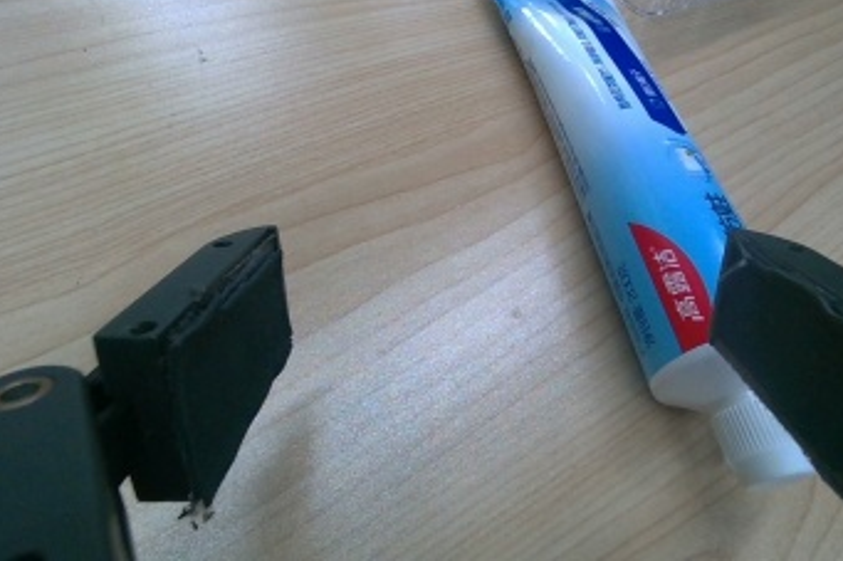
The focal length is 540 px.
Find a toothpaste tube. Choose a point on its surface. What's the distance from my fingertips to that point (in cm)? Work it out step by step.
Where the fingertips would meet: at (515, 274), depth: about 11.2 cm
Toothpaste tube: at (661, 218), depth: about 13.5 cm
Forward = object depth - fingertip depth = 13.5 - 11.2 = 2.3 cm
Right of the fingertips: about 3.9 cm
Down from the fingertips: about -1.4 cm
Total distance = sqrt(forward^2 + right^2 + down^2) = sqrt(2.3^2 + 3.9^2 + (-1.4)^2) = 4.7 cm
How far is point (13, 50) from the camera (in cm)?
17.0
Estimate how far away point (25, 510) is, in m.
0.049
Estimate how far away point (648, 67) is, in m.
0.178
